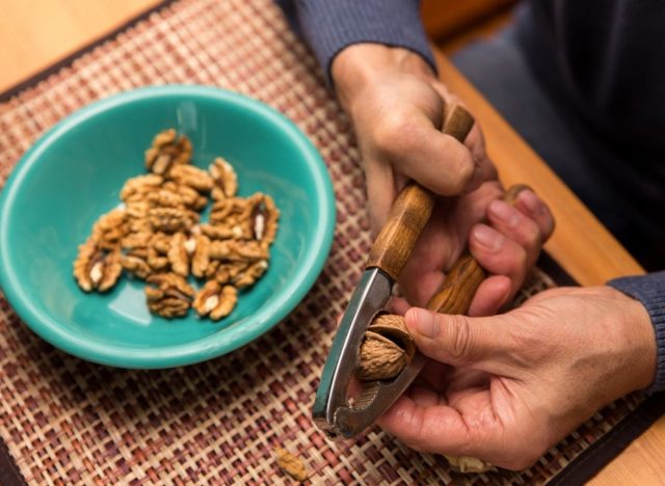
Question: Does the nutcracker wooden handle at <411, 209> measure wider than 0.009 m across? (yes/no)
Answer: yes

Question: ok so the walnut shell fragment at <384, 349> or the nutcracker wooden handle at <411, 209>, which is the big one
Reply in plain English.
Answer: Going by longest dimension, the larger of the walnut shell fragment at <384, 349> and the nutcracker wooden handle at <411, 209> is the nutcracker wooden handle.

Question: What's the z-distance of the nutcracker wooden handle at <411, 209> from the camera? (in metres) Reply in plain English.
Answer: The z-distance from the camera to the nutcracker wooden handle at <411, 209> is 0.647 m.

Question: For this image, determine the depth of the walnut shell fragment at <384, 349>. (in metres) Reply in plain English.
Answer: The walnut shell fragment at <384, 349> is at a depth of 0.596 m.

